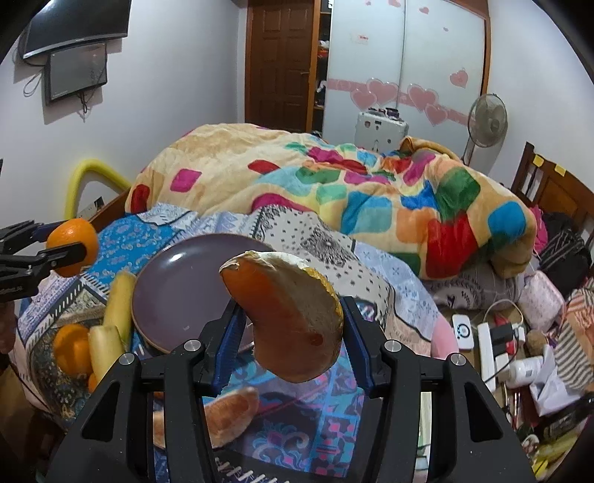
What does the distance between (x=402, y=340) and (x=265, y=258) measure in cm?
38.6

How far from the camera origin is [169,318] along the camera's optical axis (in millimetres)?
223

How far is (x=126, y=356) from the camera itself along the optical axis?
0.199ft

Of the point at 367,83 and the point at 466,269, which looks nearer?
the point at 466,269

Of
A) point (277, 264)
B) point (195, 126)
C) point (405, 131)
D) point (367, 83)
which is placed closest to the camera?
point (277, 264)

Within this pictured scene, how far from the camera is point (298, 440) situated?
14.1 cm

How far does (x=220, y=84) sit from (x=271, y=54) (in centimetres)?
69.0

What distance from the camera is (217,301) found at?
0.250 meters

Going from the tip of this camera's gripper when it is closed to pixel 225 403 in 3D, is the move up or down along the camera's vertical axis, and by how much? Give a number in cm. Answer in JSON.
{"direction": "down", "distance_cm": 8.2}

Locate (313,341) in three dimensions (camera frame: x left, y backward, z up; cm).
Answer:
(-1.0, -9.6, -4.2)

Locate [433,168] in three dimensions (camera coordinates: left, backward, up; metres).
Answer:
(-0.444, -0.580, 0.240)

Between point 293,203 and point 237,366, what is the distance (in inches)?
14.09

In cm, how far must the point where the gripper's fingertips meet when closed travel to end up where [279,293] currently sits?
4.0

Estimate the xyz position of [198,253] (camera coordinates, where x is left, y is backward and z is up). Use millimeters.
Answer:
(128, -305, -10)

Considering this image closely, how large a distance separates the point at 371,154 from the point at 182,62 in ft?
5.601

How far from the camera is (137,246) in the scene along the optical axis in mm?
326

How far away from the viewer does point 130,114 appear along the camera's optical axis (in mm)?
1053

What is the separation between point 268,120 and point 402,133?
5.485 ft

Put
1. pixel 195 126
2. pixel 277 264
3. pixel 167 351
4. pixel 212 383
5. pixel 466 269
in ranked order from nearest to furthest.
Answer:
1. pixel 212 383
2. pixel 277 264
3. pixel 167 351
4. pixel 466 269
5. pixel 195 126

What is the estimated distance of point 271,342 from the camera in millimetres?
104

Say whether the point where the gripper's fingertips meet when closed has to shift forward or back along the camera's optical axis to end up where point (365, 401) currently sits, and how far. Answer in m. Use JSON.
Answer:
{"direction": "forward", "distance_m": 0.038}

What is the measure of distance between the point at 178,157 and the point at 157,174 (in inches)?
3.56

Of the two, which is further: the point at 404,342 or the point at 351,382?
the point at 404,342

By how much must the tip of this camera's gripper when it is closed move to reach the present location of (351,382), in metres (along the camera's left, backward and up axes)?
(-0.057, -0.054, -0.091)

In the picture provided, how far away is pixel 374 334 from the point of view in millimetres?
82

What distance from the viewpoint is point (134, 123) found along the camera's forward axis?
1.120m
